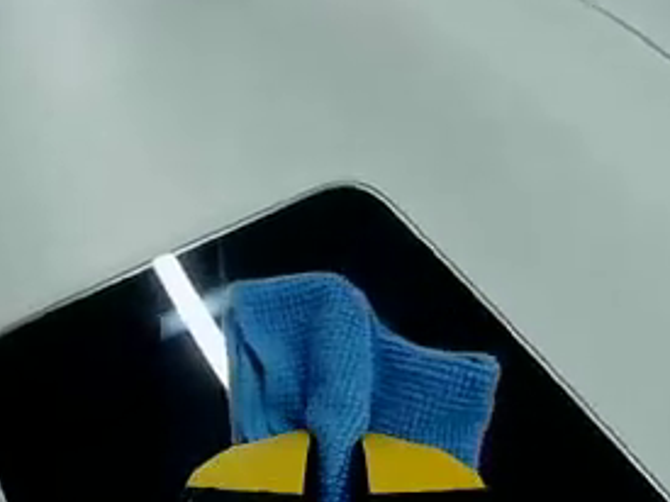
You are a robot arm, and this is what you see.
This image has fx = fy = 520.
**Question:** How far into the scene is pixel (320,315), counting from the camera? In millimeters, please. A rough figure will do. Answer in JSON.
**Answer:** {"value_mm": 134}

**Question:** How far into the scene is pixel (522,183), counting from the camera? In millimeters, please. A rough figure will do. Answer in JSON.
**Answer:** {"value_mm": 214}

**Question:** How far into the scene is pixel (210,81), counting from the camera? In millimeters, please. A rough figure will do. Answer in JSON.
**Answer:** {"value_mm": 232}

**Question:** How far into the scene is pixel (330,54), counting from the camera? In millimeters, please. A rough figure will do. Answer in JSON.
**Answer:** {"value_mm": 260}

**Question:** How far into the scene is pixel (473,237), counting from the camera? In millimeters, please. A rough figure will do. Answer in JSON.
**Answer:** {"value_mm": 192}

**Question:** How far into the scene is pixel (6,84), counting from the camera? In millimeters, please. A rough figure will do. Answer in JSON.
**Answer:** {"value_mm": 217}

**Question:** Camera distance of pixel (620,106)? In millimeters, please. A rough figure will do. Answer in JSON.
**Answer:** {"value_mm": 275}

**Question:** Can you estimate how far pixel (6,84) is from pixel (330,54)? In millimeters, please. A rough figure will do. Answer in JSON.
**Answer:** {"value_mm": 175}

